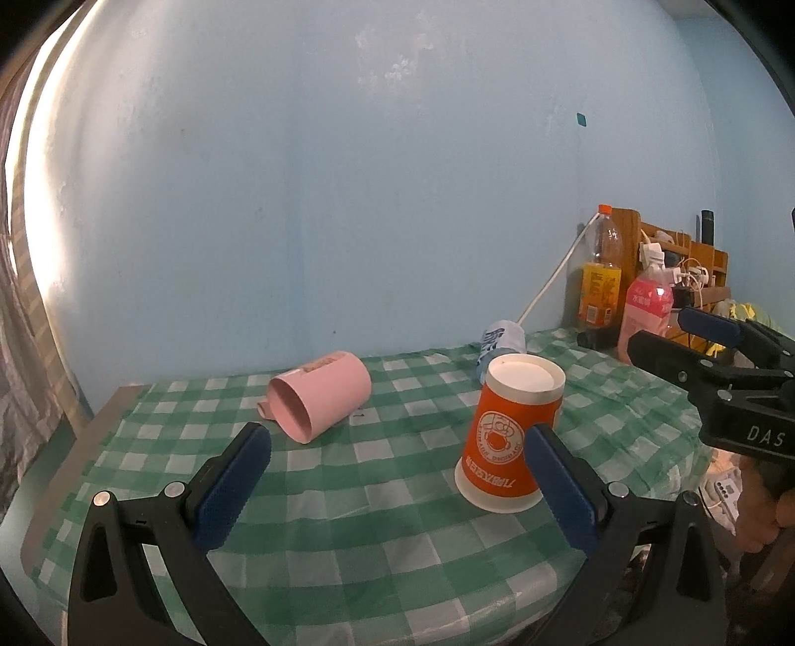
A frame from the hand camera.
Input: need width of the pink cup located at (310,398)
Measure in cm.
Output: 6.6 cm.
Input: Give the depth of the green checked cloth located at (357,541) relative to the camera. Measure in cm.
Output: 18.2 cm.
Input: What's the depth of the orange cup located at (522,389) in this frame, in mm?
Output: 182 mm.
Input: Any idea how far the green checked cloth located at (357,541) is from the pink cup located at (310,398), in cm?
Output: 13.4 cm.
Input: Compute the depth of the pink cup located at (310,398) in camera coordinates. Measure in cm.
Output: 26.7 cm.
